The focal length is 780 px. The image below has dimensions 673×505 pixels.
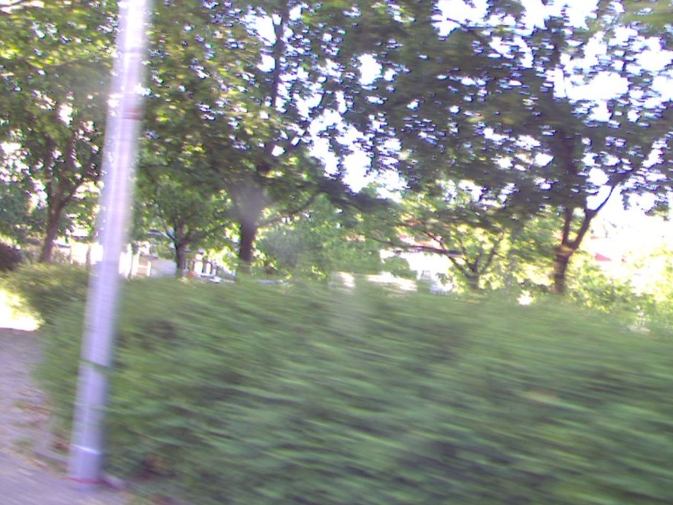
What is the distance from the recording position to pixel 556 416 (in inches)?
135

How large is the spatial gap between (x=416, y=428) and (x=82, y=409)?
8.30 ft

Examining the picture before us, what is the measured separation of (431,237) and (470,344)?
24.9m

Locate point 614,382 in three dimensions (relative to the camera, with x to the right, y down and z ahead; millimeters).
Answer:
(1389, 624, 3722)

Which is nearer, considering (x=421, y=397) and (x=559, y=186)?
(x=421, y=397)

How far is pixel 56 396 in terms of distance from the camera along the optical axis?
7116 millimetres

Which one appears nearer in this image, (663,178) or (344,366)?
(344,366)

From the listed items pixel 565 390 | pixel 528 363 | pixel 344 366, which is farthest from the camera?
pixel 344 366

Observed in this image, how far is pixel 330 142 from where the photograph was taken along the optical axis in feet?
80.2

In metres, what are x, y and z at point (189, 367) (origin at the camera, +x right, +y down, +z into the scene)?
(-0.93, 0.72, 5.15)

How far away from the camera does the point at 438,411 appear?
3.92m

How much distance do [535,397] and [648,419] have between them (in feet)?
1.82

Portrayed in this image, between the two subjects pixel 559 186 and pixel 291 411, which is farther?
pixel 559 186

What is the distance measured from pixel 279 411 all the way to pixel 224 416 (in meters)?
0.36

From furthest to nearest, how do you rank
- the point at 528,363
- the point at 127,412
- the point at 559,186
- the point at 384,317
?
1. the point at 559,186
2. the point at 127,412
3. the point at 384,317
4. the point at 528,363

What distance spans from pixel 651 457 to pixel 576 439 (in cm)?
32

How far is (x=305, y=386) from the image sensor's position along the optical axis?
14.6 ft

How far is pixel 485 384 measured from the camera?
3.84 metres

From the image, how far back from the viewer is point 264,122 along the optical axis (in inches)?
627

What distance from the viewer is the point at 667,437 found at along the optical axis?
10.9ft

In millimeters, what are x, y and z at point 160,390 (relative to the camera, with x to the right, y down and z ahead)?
(-1113, 862, 5150)

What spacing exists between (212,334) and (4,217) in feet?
152

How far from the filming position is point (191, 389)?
4.94 metres
